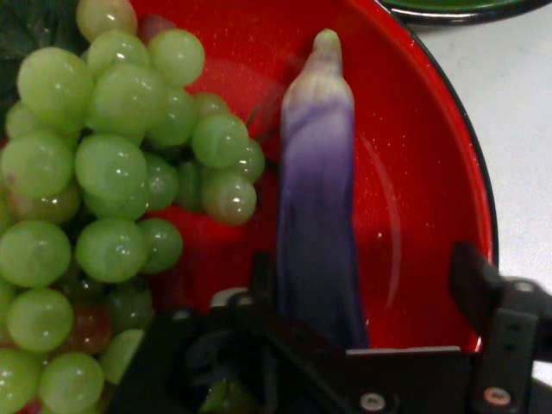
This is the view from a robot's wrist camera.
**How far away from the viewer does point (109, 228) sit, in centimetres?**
Depth: 16 centimetres.

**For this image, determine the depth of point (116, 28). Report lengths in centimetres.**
Around 18 centimetres.

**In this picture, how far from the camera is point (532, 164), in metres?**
It's roughly 0.24 metres from the lens.

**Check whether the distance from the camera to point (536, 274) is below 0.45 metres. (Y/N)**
Y

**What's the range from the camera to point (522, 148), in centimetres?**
Somewhere near 24 centimetres.

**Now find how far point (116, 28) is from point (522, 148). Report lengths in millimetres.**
Roughly 181 millimetres.

